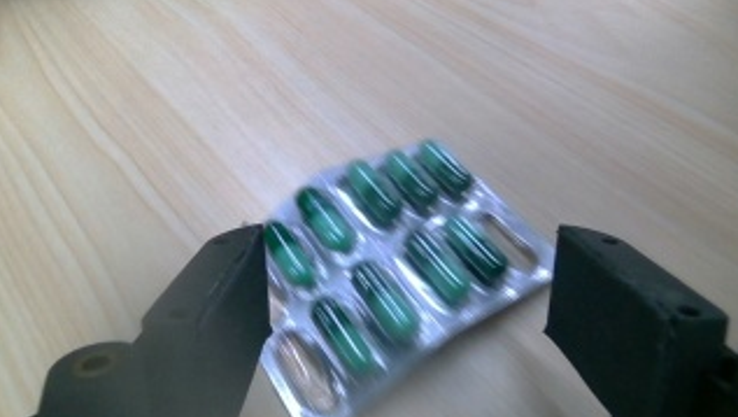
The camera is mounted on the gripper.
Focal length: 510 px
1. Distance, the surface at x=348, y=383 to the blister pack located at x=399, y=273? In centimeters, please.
3.0 cm
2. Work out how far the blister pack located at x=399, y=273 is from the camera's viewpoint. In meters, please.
0.132 m
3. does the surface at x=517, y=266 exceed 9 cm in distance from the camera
Yes
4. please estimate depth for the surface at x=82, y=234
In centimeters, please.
15.3 cm
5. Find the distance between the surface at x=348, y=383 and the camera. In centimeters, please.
12.0 cm
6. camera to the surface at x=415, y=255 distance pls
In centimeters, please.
13.4 cm
